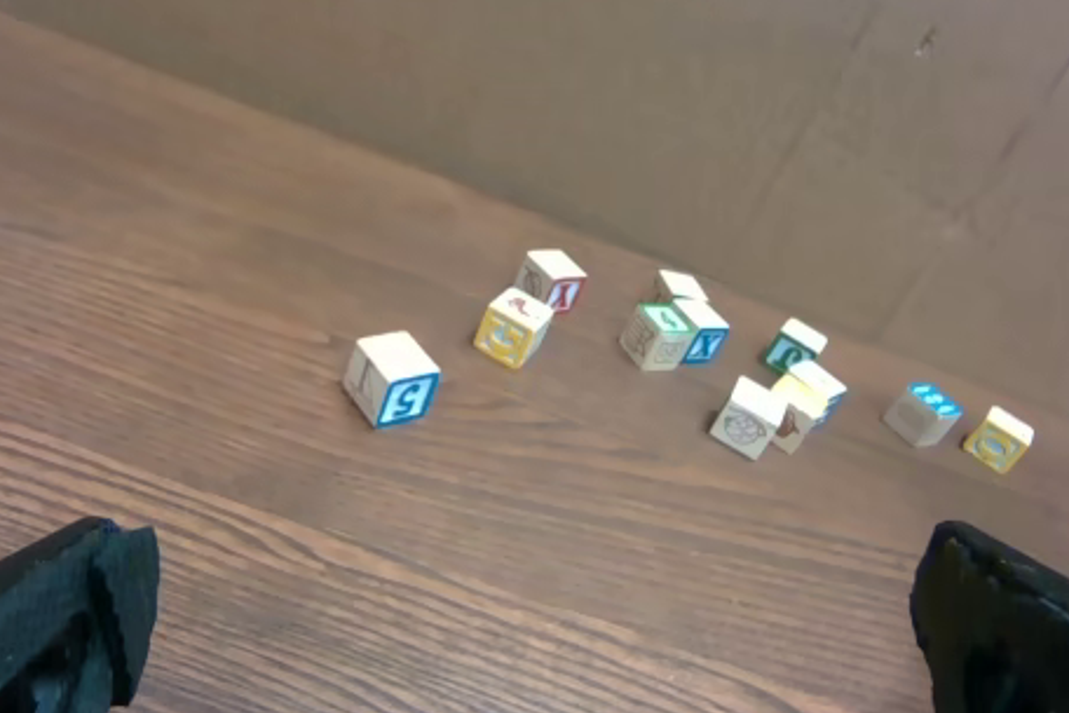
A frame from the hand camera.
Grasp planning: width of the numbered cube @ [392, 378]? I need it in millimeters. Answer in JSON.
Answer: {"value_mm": 39}
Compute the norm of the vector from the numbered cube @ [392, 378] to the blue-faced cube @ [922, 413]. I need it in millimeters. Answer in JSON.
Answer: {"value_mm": 372}
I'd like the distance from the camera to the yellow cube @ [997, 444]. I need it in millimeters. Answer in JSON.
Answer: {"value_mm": 521}
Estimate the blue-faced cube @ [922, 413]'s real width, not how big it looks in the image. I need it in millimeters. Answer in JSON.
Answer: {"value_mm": 37}
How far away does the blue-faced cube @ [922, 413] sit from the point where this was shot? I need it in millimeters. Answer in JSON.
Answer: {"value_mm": 507}
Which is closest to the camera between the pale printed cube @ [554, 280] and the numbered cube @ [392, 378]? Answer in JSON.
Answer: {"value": "numbered cube"}
